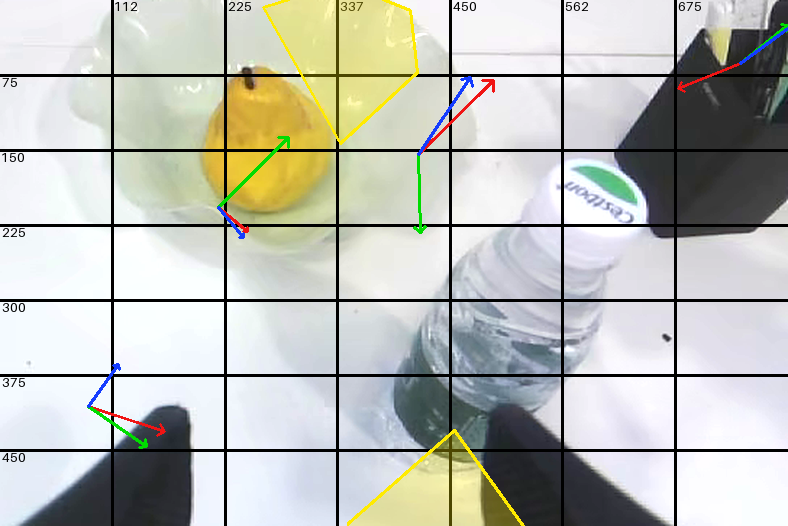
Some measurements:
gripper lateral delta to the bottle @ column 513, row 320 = 0.06 m right
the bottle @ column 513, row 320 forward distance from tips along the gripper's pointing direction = 0.12 m
